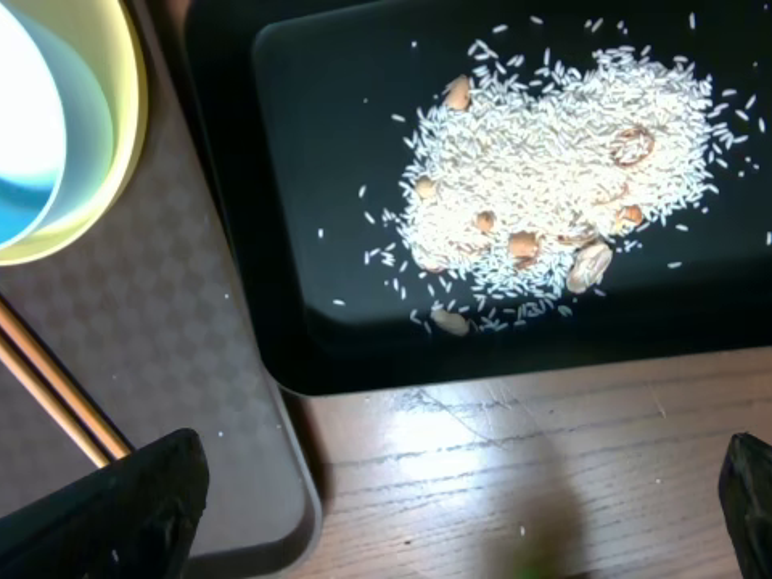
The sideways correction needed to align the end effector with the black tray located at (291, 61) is 3 in left.
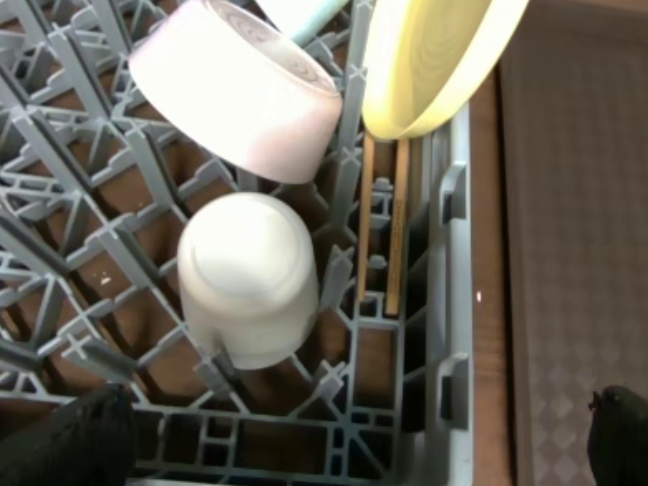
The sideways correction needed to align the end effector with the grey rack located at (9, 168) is 8 in left.
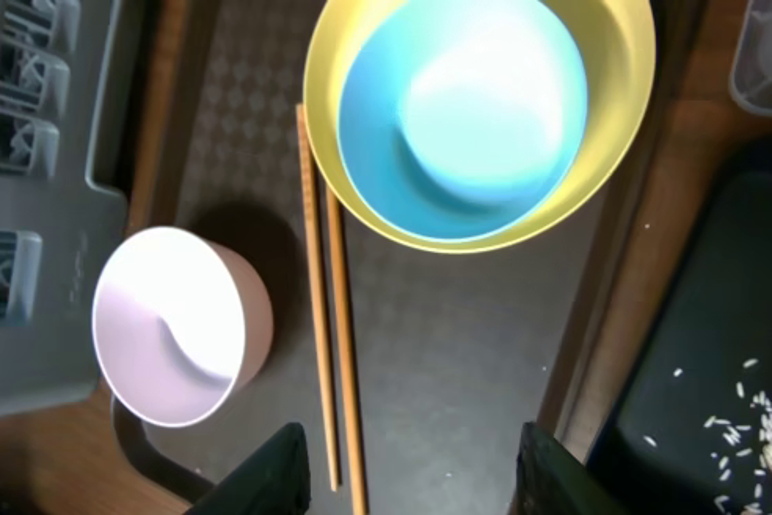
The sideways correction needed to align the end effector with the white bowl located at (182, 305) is 6 in left.
